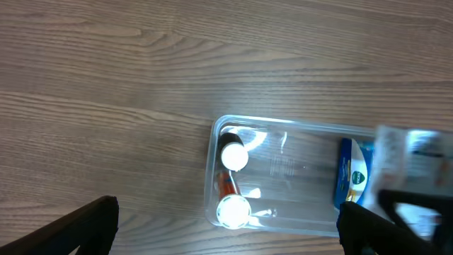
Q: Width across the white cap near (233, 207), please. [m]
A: 0.027 meters
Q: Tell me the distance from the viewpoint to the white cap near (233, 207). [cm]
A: 17.7 centimeters
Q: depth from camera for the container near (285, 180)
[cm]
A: 37.0 centimeters
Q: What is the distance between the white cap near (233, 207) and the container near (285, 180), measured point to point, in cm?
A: 21.3 centimeters
